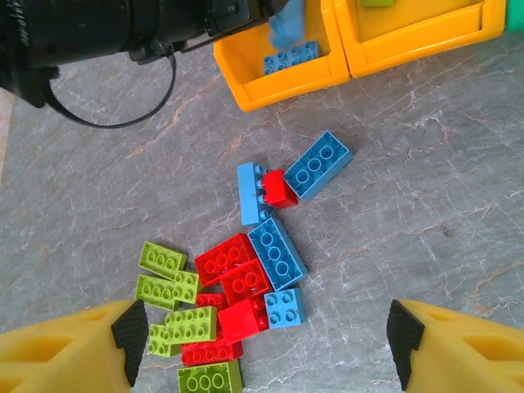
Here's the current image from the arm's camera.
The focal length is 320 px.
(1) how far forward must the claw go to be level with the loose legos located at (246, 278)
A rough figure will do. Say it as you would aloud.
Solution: Eighteen centimetres.
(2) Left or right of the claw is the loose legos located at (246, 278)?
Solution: Left.
